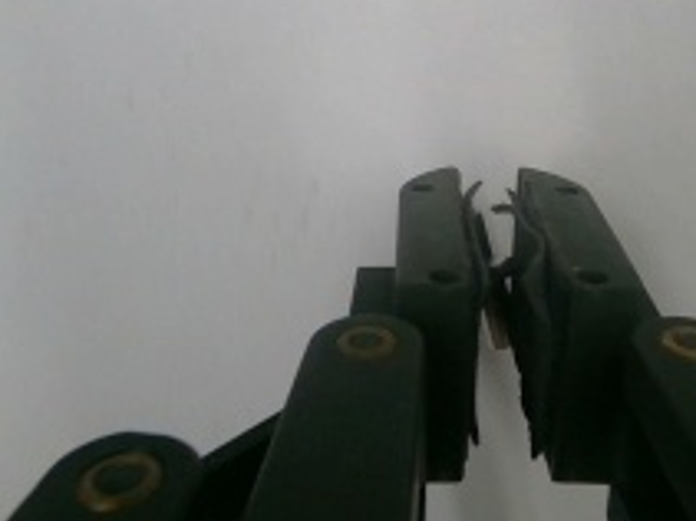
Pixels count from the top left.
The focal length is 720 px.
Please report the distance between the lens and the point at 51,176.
Somewhere near 14.1 centimetres.
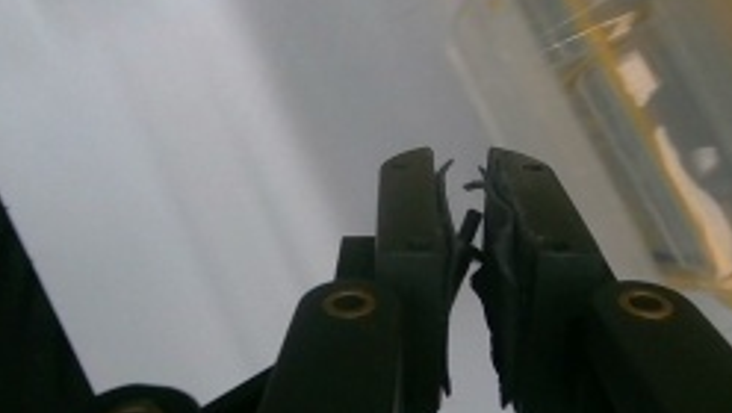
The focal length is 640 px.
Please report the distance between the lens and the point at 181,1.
Somewhere near 42.6 centimetres.
